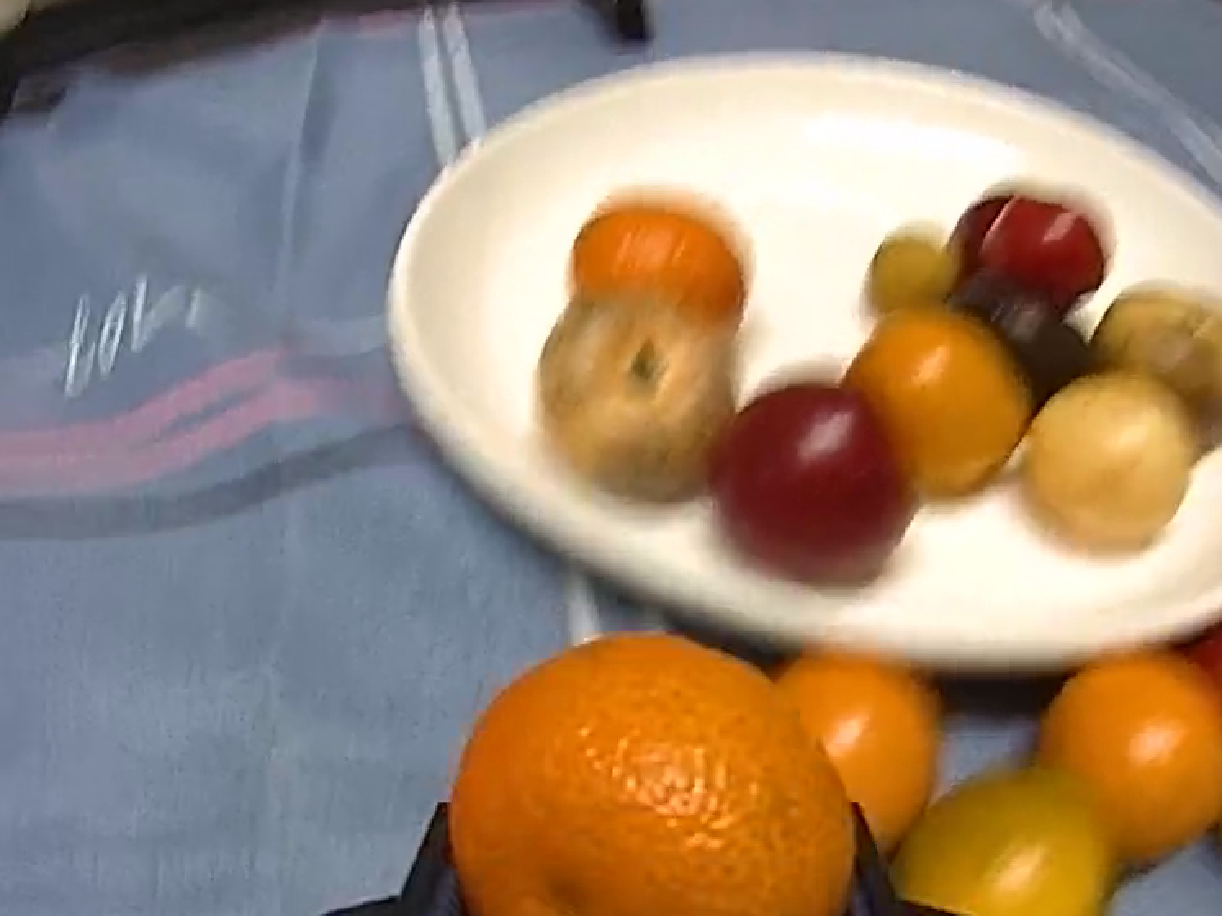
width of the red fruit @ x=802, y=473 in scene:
3.6 centimetres
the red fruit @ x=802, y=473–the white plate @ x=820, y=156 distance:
18.4 centimetres
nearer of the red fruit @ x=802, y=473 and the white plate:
The red fruit
